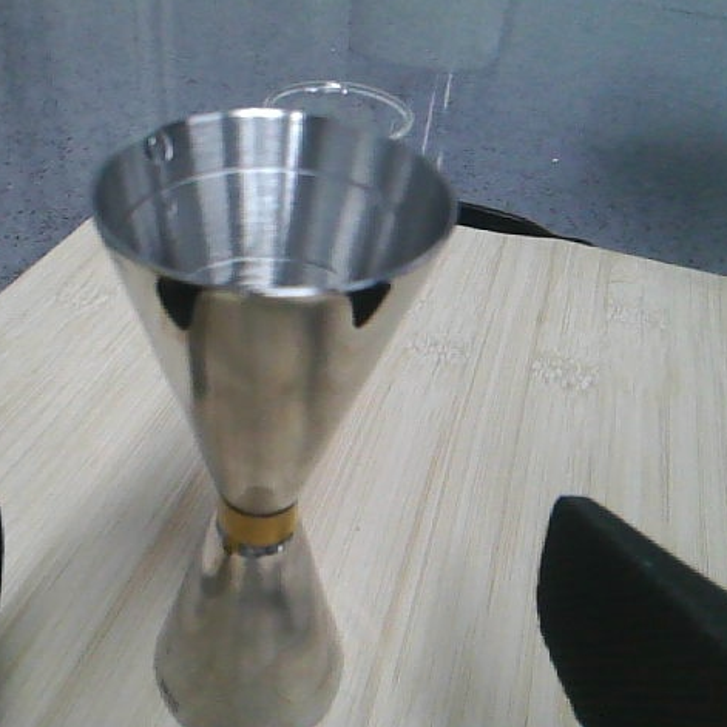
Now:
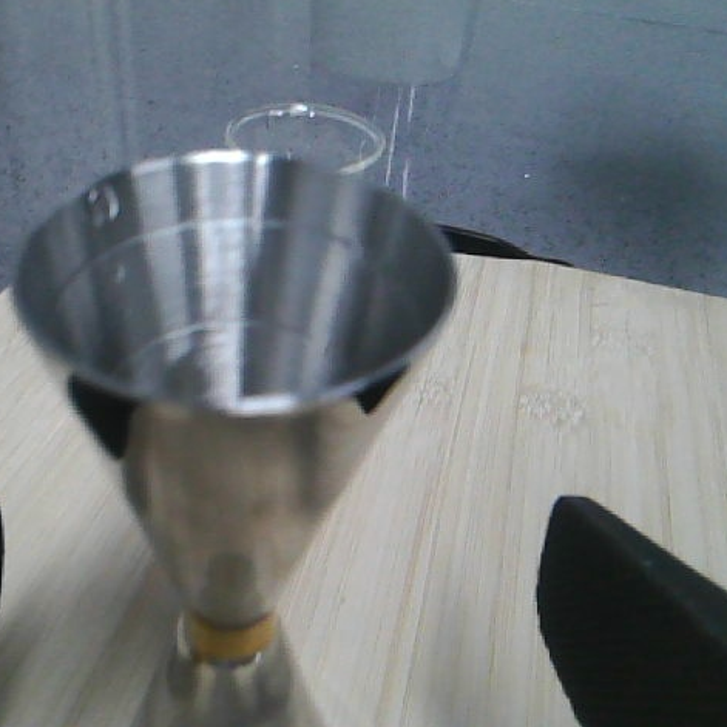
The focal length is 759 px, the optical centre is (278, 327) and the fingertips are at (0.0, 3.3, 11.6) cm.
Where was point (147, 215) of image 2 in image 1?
[197, 160]
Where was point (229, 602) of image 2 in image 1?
[258, 488]
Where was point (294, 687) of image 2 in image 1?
[311, 580]
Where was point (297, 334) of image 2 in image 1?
[320, 268]
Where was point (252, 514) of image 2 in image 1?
[282, 394]
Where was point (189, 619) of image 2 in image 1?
[222, 510]
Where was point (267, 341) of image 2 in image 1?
[296, 275]
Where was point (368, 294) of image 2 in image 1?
[378, 229]
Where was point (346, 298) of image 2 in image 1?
[361, 235]
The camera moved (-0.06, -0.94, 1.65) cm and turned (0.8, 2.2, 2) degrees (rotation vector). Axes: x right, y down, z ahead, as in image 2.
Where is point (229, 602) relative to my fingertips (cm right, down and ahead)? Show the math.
Match in image 1: (258, 488)
Lens distortion: small
With the camera's turn undone = (258, 488) rotated by (-0.8, -2.2, -2) degrees = (235, 500)
Shift in y = 500 - 602 = -102 px
Pixels from centre = 500 - 327 = 173 px
Depth = (focal length × move down - pixels from centre × move ahead) / shift = (759 × (-0.94) - 173 × 1.65) / (-102) = (-713.46 - 285.45) / (-102) = -998.91 / (-102) = 9.8 cm
Right of the camera = (x - centre x) × depth / focal length = (229 - 278) × 9.8 / 759 = -0.6 cm
Down from the camera = (y - centre y) × depth / focal length = (602 - 327) × 9.8 / 759 = 3.6 cm
Offset = (right, down, depth) - fingertips = (-0.6, 3.6, 9.8) - (0.0, 3.3, 11.6) = (-0.6, 0.3, -1.8) cm
Between the fingers? yes
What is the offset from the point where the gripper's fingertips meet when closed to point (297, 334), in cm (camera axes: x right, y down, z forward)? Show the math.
Match in image 1: (320, 268)
Lens distortion: small
With the camera's turn undone = (320, 268) rotated by (-0.8, -2.2, -2) degrees = (289, 278)
Shift in y = 278 - 334 = -56 px
Pixels from centre = 278 - 327 = -49 px
Depth = (focal length × move down - pixels from centre × move ahead) / shift = (759 × (-0.94) - (-49) × 1.65) / (-56) = (-713.46 - (-80.85)) / (-56) = -632.61 / (-56) = 11.3 cm
Right of the camera = (x - centre x) × depth / focal length = (297 - 278) × 11.3 / 759 = 0.3 cm
Down from the camera = (y - centre y) × depth / focal length = (334 - 327) × 11.3 / 759 = 0.1 cm
Offset = (right, down, depth) - fingertips = (0.3, 0.1, 11.3) - (0.0, 3.3, 11.6) = (0.3, -3.2, -0.3) cm
Between the fingers? no
